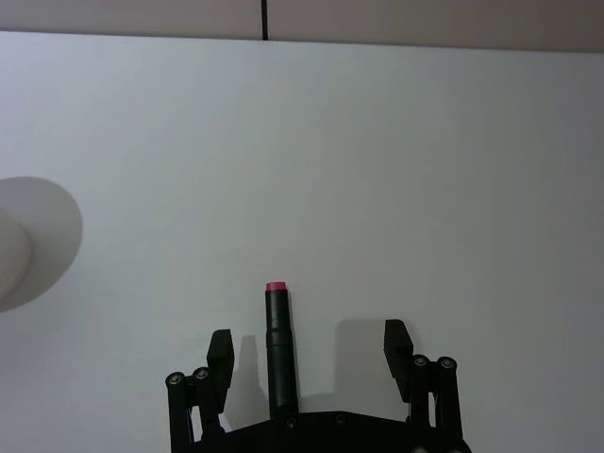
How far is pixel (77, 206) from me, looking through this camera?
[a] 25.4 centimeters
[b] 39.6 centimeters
a

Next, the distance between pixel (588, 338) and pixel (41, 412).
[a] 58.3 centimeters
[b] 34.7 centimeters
b

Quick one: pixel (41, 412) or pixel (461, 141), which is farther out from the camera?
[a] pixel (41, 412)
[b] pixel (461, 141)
b

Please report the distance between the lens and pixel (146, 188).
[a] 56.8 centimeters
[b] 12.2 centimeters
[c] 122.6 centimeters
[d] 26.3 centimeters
d

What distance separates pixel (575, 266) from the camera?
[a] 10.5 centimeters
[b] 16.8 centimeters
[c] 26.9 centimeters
c

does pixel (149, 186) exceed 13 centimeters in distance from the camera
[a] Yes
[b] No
a

